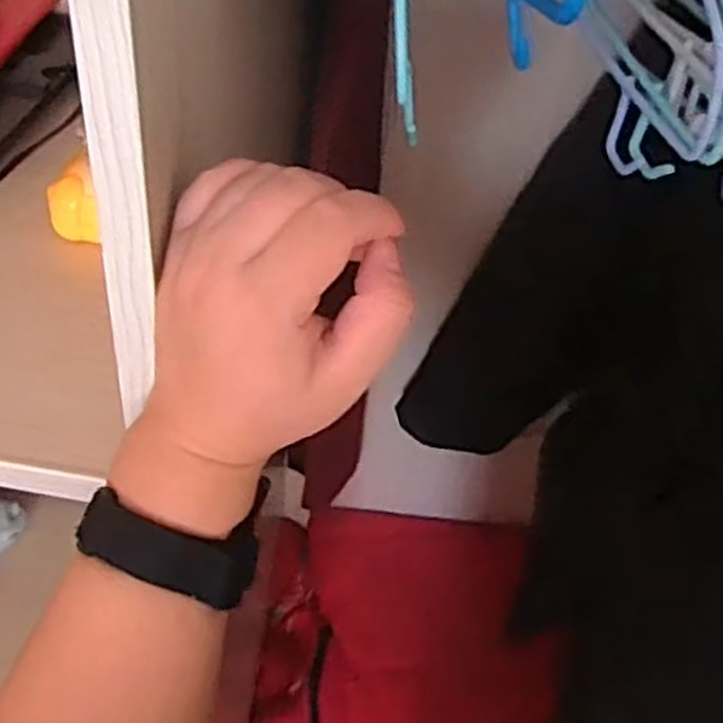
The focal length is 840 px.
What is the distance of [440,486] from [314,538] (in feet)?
0.739

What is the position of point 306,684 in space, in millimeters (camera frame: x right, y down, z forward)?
(-75, 405, 1090)

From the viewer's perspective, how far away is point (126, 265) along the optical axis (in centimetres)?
30.0

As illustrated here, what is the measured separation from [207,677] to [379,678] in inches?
31.36

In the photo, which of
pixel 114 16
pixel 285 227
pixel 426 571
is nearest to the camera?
pixel 114 16

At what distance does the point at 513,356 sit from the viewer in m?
0.889

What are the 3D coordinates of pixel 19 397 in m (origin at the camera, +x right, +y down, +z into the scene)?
(-0.182, 0.020, 0.427)

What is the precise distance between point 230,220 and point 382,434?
83.1cm

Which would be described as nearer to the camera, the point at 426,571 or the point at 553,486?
the point at 553,486

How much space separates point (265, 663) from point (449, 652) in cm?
25.1

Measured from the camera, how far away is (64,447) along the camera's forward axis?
0.408 m

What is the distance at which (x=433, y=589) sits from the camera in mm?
1083

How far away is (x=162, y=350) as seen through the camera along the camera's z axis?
0.314 m

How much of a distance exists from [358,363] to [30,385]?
22.4cm

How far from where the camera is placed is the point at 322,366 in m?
0.296

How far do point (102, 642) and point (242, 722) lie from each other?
85.0cm

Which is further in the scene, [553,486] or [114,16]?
[553,486]

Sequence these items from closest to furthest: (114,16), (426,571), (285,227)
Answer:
(114,16) < (285,227) < (426,571)

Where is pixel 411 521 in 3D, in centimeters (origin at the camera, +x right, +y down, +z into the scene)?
(5.7, 20.4, 113.2)

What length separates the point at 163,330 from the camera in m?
0.310

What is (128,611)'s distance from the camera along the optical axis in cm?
30.2

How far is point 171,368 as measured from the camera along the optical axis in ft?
1.022

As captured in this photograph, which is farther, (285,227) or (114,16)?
(285,227)
